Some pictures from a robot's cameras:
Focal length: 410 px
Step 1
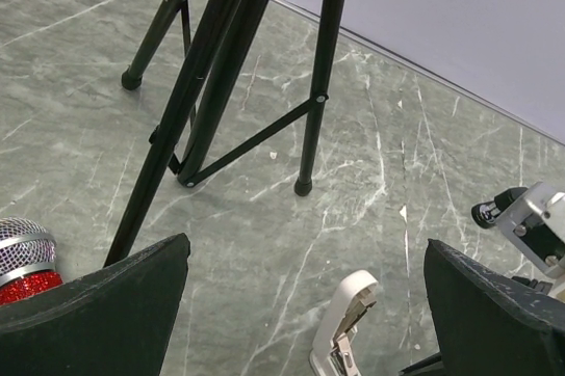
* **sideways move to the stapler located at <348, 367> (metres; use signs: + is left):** -0.029
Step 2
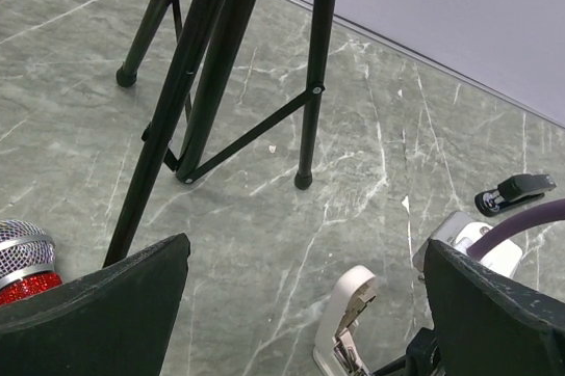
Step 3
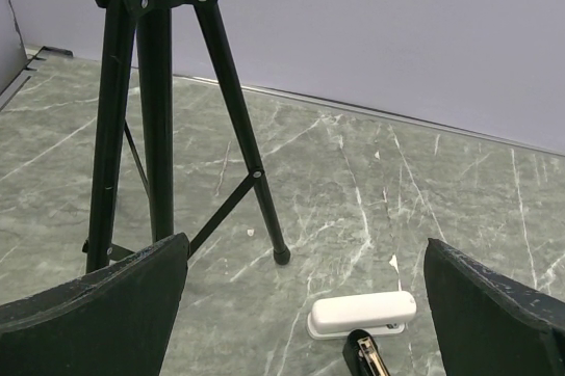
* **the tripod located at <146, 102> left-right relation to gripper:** left
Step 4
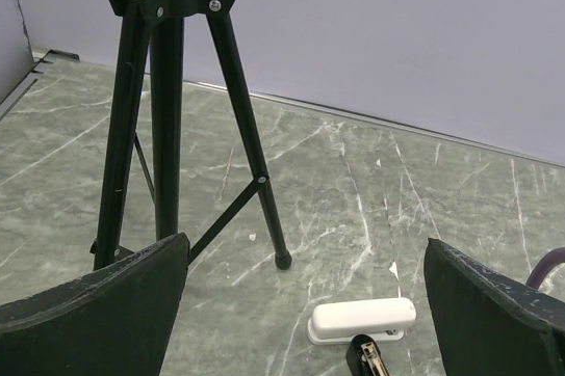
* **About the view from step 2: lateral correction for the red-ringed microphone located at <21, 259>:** left
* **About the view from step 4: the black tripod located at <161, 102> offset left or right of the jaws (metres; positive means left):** +0.095
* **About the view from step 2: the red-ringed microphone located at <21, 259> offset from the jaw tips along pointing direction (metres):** 0.054
